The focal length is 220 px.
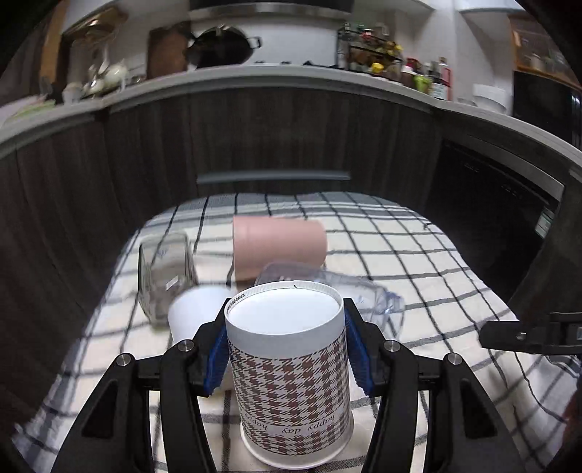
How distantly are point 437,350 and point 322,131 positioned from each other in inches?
29.30

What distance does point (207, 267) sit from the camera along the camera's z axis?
28.1cm

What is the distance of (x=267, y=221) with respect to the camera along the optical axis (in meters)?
0.248

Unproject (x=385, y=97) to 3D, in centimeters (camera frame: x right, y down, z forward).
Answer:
(35.8, -55.5, 63.8)

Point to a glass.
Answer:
(164, 280)

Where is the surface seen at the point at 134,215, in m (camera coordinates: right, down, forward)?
(-0.666, -0.134, 0.788)

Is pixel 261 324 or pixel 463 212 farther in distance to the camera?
pixel 463 212

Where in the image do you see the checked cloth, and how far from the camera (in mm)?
(418, 262), 305 mm

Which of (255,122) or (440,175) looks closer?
(255,122)

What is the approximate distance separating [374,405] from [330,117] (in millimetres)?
802

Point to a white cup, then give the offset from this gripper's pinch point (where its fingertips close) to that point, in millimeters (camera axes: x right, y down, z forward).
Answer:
(195, 315), offset (-68, 15, 16)

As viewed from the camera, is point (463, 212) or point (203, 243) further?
point (463, 212)

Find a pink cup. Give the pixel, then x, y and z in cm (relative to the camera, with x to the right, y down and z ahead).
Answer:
(278,247), at (-1.1, 0.1, 23.7)

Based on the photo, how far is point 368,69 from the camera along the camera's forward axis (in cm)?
86.2

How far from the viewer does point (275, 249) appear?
0.236m

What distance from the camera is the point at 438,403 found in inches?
1.95

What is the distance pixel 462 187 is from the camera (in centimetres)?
64.7

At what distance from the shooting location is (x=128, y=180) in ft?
2.287

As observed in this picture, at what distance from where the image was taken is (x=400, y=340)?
19.8 centimetres

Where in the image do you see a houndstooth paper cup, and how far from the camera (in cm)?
[291, 378], 7.2 cm

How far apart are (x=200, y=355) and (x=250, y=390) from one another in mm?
27

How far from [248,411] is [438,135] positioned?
3.515 ft
